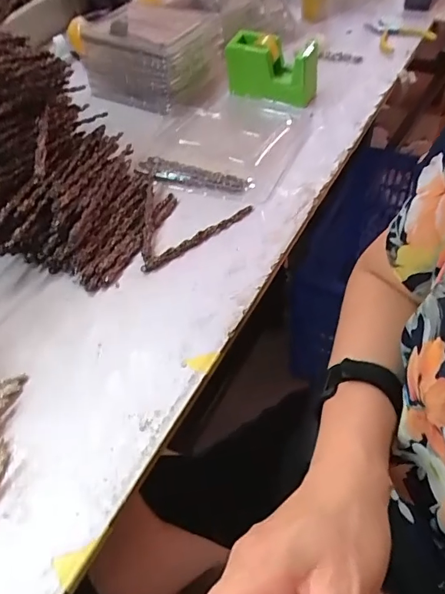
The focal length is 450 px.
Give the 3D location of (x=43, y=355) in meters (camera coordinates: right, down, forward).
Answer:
(-0.178, 0.058, 0.447)

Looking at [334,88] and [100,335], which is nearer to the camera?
[100,335]

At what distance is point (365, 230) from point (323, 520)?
3.740 ft

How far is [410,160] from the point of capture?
3.858ft

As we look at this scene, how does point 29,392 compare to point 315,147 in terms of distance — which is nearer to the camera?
point 29,392

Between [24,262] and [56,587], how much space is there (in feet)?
1.09

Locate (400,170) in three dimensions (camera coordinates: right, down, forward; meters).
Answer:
(0.465, -0.330, 1.169)

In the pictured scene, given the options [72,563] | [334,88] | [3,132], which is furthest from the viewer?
[334,88]

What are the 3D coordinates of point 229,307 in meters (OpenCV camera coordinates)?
(0.008, 0.011, 0.464)

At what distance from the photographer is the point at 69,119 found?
563 millimetres

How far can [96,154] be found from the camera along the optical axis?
556 millimetres

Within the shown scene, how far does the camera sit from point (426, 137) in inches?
70.36

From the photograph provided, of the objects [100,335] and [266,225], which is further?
[266,225]

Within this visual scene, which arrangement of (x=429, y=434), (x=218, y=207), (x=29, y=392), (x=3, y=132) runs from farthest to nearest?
(x=218, y=207)
(x=3, y=132)
(x=29, y=392)
(x=429, y=434)

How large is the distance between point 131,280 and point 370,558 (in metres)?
0.36

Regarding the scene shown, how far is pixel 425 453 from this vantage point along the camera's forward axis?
0.29 m

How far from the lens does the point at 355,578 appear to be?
0.21m

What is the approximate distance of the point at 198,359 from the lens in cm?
42.4

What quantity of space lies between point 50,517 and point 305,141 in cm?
55.6

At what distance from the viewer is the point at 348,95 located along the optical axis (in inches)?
28.16

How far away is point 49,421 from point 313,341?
82.1cm

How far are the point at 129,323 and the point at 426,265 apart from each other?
0.28 m

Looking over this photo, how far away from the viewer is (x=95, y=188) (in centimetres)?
51.4
